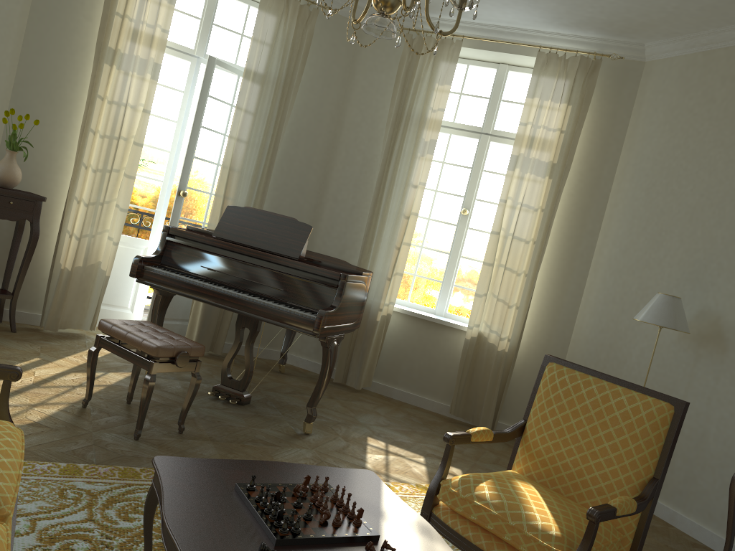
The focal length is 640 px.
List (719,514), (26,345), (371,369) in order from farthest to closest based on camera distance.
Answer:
(371,369) > (26,345) > (719,514)

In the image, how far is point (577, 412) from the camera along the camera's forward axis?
279 centimetres

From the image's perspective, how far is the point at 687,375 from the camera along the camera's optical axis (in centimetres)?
457

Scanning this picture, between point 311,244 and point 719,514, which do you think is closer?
point 719,514

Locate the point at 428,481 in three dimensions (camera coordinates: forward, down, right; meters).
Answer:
(4.10, 1.33, 0.40)

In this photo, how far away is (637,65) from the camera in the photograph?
5519mm

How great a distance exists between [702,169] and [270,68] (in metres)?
3.75

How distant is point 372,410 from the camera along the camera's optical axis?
5.48m

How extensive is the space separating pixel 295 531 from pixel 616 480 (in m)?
1.43

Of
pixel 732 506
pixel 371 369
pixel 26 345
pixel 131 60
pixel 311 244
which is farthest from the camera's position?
pixel 311 244

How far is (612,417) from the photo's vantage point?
2.68m

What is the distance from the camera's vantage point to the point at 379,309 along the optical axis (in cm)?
590

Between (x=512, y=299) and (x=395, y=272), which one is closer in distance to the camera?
(x=512, y=299)

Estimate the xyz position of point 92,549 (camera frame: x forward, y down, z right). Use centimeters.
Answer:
(242, 105, -105)

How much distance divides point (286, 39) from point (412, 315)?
2831mm

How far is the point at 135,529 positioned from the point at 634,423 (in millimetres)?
2106

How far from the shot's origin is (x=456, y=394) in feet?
18.8

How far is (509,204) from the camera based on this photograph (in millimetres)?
5734

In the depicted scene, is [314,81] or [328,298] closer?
[328,298]

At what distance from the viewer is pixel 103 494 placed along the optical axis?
2.86 m

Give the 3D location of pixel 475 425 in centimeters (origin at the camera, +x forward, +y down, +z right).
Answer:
(575, 135, 98)

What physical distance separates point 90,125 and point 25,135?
0.52 m

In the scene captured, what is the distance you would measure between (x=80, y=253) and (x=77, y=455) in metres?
2.67
